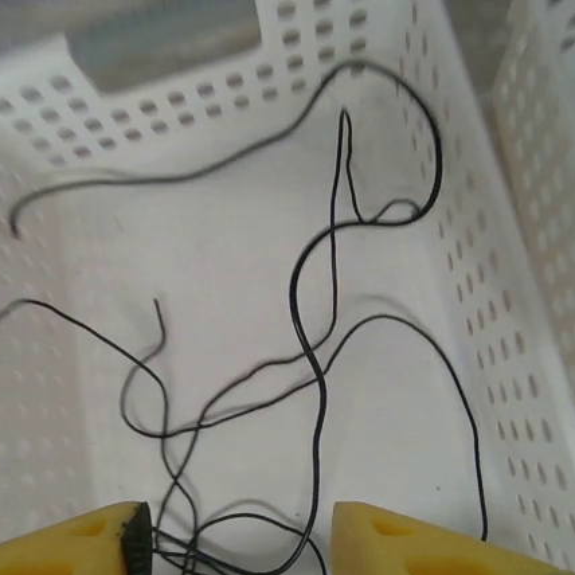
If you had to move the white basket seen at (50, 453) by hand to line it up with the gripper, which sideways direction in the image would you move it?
Right

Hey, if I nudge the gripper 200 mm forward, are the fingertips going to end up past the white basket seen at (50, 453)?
Yes

